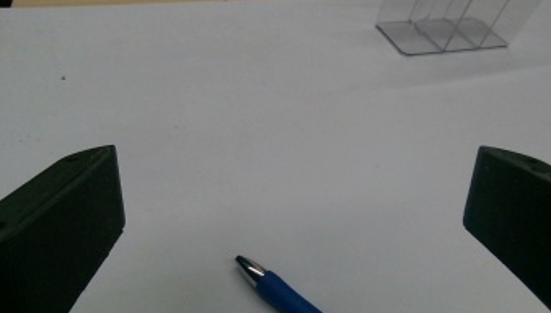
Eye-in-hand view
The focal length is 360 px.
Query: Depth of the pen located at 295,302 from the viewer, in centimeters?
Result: 16.0
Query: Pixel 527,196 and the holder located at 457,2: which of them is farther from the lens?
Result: holder located at 457,2
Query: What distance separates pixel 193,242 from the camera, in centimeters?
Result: 18.2
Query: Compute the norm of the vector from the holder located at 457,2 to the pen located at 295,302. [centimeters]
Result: 29.7
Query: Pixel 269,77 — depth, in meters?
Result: 0.281
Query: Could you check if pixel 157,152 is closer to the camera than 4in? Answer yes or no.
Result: no
